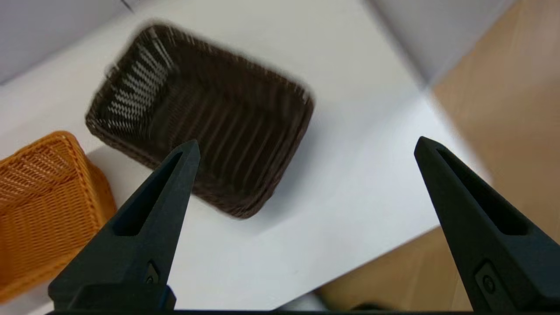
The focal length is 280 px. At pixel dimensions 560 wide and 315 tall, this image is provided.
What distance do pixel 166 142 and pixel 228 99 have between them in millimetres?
132

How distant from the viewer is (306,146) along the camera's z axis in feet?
1.550

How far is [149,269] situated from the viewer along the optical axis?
7.8 cm

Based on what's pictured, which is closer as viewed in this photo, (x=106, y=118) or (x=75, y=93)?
(x=106, y=118)

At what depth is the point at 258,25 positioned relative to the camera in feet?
1.742

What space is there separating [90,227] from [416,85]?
600 millimetres

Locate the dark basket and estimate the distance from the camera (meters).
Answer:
(205, 118), 0.497 meters

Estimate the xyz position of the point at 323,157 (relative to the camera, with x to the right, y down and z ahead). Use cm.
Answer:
(7.0, -0.2, 46.5)

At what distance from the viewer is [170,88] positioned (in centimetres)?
51.7

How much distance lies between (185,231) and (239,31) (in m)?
0.376

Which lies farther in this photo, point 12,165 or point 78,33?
point 78,33

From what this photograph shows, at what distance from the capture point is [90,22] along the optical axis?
0.569m

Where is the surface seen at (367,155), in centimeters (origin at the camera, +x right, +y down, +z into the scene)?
(14.1, -0.5, 45.6)

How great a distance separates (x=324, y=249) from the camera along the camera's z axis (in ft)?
1.430

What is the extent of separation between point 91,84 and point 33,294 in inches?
15.25

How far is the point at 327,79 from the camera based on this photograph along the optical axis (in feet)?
1.614

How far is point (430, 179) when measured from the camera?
0.113 meters
